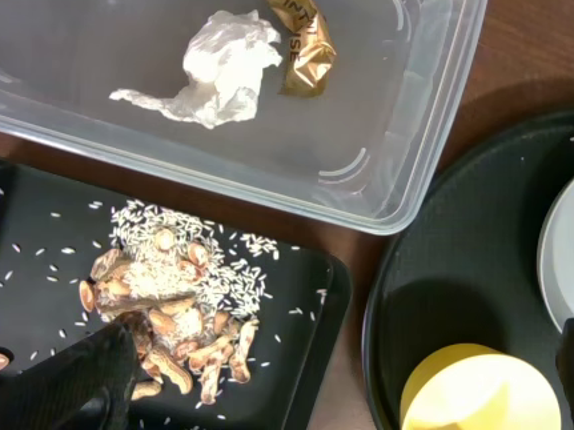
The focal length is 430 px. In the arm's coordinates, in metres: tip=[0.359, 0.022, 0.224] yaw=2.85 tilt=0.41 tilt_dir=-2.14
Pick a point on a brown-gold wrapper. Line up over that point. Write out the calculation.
Brown-gold wrapper: at (313, 55)
Going straight down, the gripper lands at: (312, 216)
Error right in the picture ≈ -0.002 m
Error up in the picture ≈ 0.111 m
Picture right, in the arm's axes = (cos(yaw), sin(yaw)) = (cos(2.85), sin(2.85)) = (-0.958, 0.287)
Picture up, in the arm's axes = (-sin(yaw), cos(yaw)) = (-0.287, -0.958)
Move = error right × picture right + error up × picture up = -0.002 × (-0.958, 0.287) + 0.111 × (-0.287, -0.958) = (-0.030, -0.107) m
Target = tip + move = (0.359, 0.022) + (-0.030, -0.107) = (0.329, -0.085) m
Distance to move = √((-0.030)² + (-0.107)²) = 0.111 m
Lined up already (within 0.02 m)? 0.111 ≥ 0.02, so no
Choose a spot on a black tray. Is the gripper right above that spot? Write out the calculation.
Black tray: at (454, 294)
Going straight down, the gripper lands at: (312, 216)
Error right in the picture ≈ 0.114 m
Error up in the picture ≈ -0.064 m
Picture right, in the arm's axes = (cos(yaw), sin(yaw)) = (cos(2.85), sin(2.85)) = (-0.958, 0.287)
Picture up, in the arm's axes = (-sin(yaw), cos(yaw)) = (-0.287, -0.958)
Move = error right × picture right + error up × picture up = 0.114 × (-0.958, 0.287) + (-0.064) × (-0.287, -0.958) = (-0.091, 0.094) m
Target = tip + move = (0.359, 0.022) + (-0.091, 0.094) = (0.268, 0.116) m
Distance to move = √((-0.091)² + 0.094²) = 0.131 m
Lined up (within 0.02 m)? 0.131 ≥ 0.02, so no
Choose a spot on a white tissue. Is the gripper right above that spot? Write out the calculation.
White tissue: at (231, 52)
Going straight down, the gripper lands at: (312, 216)
Error right in the picture ≈ -0.052 m
Error up in the picture ≈ 0.107 m
Picture right, in the arm's axes = (cos(yaw), sin(yaw)) = (cos(2.85), sin(2.85)) = (-0.958, 0.287)
Picture up, in the arm's axes = (-sin(yaw), cos(yaw)) = (-0.287, -0.958)
Move = error right × picture right + error up × picture up = -0.052 × (-0.958, 0.287) + 0.107 × (-0.287, -0.958) = (0.019, -0.117) m
Target = tip + move = (0.359, 0.022) + (0.019, -0.117) = (0.378, -0.095) m
Distance to move = √(0.019² + (-0.117)²) = 0.119 m
Lined up (within 0.02 m)? 0.119 ≥ 0.02, so no
